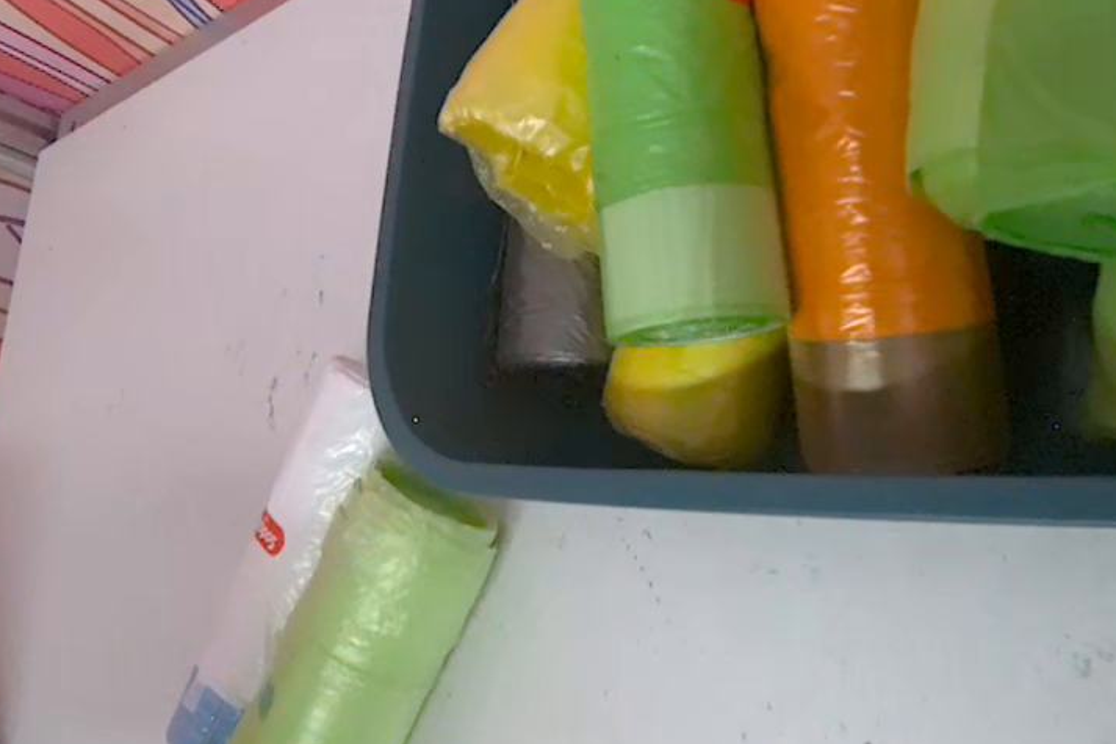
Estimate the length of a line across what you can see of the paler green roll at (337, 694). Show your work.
Real size ≈ 5.0 cm
Edge pixels: (271, 664), (411, 729)
Size in pixels = √((411 − 271)² + (729 − 664)²) = 154 px
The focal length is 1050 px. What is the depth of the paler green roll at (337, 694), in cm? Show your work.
Distance from the camera = focal length × real size / size in pixels = 1050 × 5.0 / 154 = 34.1 cm
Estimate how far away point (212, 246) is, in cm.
54.4
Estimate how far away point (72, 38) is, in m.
0.668
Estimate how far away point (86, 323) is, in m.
0.617
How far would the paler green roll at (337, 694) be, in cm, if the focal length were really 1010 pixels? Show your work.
Distance from the camera = focal length × real size / size in pixels = 1010 × 5.0 / 154 = 32.8 cm
